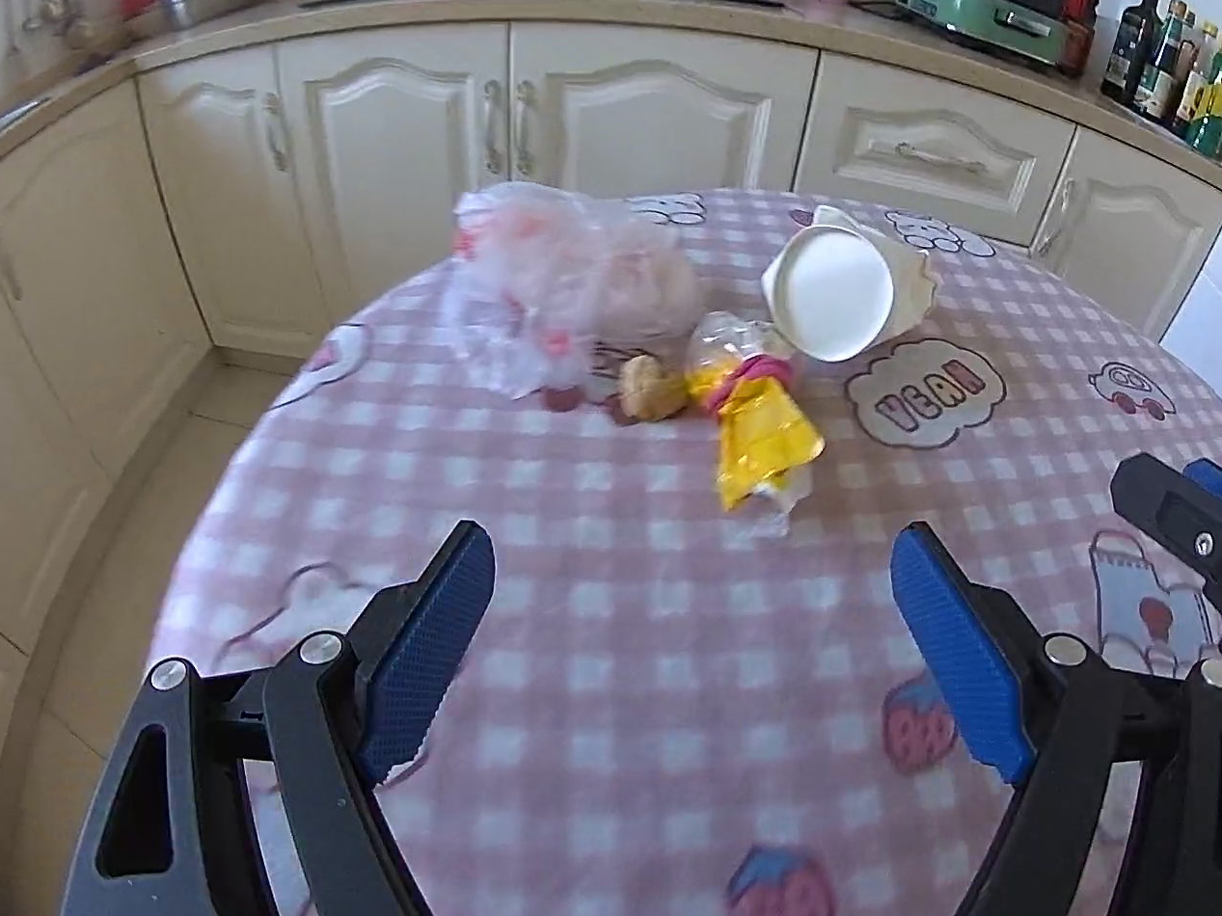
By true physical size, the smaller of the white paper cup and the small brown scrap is the small brown scrap.
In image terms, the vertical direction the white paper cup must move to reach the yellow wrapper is down.
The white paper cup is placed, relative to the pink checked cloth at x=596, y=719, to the right in this shot.
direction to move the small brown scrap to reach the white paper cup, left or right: right
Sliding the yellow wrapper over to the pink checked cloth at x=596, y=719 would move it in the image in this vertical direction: down.
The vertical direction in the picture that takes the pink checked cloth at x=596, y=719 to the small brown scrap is up.
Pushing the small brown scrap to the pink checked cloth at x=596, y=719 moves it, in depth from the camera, closer
